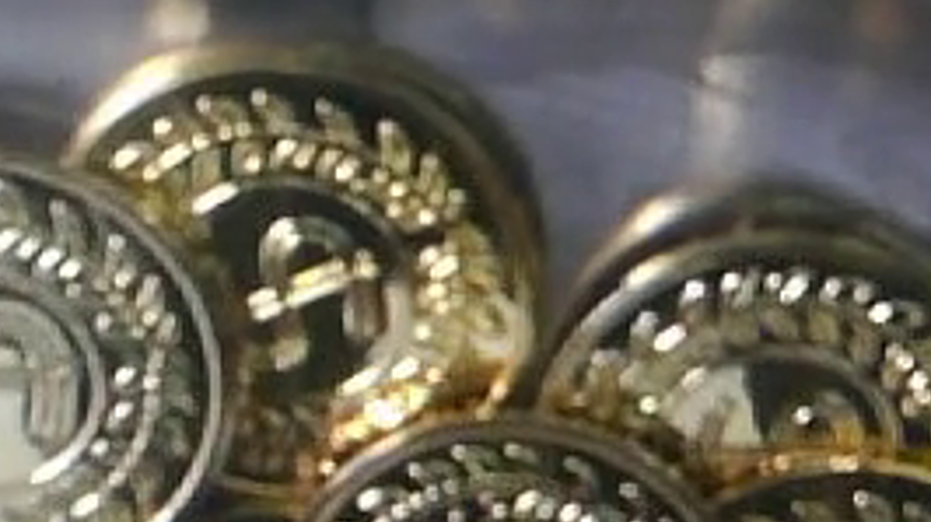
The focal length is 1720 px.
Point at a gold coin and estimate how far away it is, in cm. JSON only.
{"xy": [372, 239], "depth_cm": 11.5}
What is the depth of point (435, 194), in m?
0.11
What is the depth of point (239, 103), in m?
0.11
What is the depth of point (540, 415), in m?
0.12
